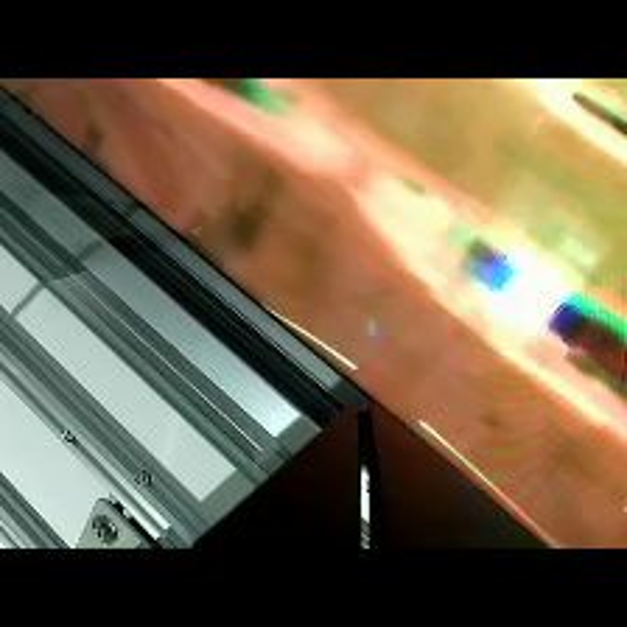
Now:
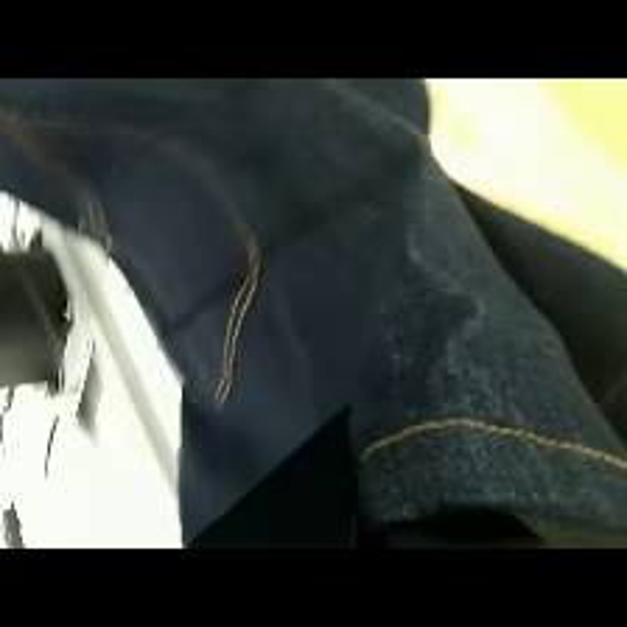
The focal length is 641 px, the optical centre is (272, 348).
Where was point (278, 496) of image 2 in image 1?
on the gripper
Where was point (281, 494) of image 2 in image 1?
on the gripper
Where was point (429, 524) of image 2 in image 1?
on the gripper
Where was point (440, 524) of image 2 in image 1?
on the gripper
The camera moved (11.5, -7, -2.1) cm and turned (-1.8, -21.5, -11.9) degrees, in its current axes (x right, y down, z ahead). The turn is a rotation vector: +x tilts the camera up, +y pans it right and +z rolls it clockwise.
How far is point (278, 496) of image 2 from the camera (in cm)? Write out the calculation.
In image 1: it moves with the camera, so can't triangulate
Depth by eye ~ 11.2 cm
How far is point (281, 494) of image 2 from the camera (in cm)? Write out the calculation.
In image 1: it moves with the camera, so can't triangulate
Depth by eye ~ 11.3 cm
